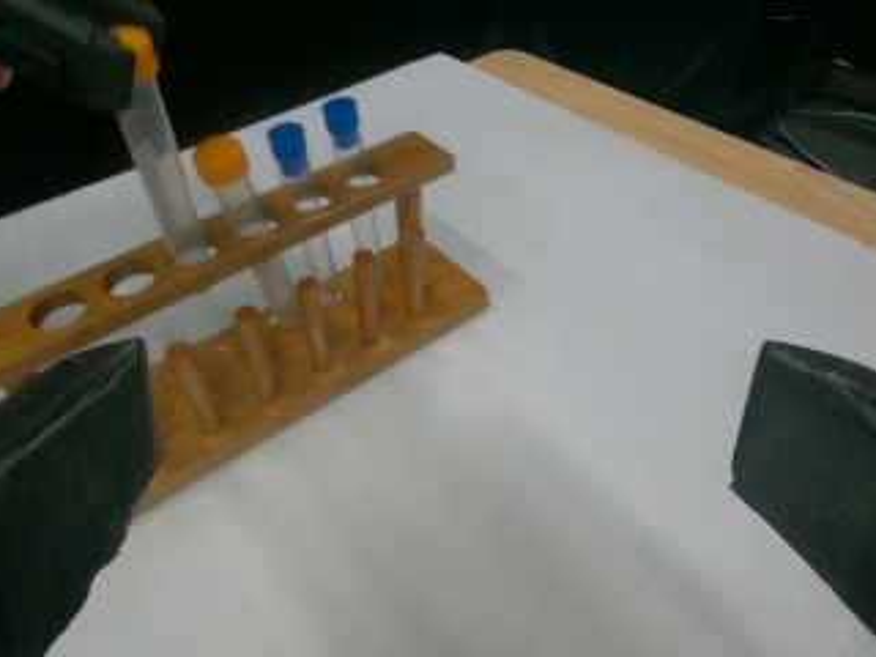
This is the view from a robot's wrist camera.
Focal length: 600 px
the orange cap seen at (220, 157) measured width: 1.8 cm.
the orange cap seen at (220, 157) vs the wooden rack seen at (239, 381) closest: The orange cap.
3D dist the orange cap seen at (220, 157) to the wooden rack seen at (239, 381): 11.4 cm.
